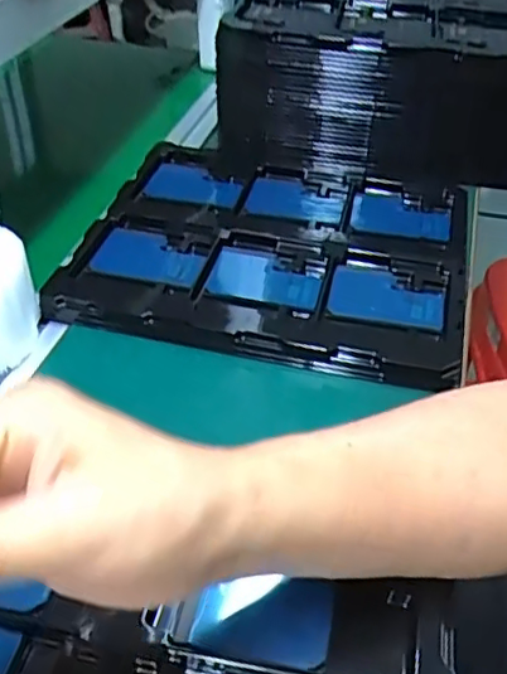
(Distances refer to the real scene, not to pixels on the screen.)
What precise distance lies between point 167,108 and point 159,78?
4.1 cm

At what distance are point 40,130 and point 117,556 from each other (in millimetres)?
999

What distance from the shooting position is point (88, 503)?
215 mm

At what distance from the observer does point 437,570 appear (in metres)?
0.309

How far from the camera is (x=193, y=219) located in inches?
24.91

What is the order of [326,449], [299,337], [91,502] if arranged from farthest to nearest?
[299,337]
[326,449]
[91,502]

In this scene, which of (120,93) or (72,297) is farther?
(120,93)

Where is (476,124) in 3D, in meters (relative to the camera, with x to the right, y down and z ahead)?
(0.215, -0.206, 0.691)

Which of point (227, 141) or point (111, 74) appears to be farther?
point (111, 74)

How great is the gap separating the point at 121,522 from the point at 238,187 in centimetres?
52.7

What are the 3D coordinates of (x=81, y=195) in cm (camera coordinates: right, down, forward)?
(-28.5, -23.4, 120.4)

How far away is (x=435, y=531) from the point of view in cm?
29.8

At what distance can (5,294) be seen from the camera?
0.494 meters

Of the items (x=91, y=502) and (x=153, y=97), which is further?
(x=153, y=97)

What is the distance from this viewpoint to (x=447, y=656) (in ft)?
0.987

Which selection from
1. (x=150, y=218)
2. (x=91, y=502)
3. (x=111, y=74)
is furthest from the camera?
(x=111, y=74)

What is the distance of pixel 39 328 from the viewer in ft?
1.812

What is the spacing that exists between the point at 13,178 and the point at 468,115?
75.8cm

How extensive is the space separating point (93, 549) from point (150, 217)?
0.468 metres

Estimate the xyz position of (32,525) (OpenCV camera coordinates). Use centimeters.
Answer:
(-6.5, 5.5, 20.9)

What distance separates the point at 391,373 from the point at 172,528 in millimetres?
309

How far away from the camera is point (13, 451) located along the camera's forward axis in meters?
0.221

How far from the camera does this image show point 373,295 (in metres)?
0.569
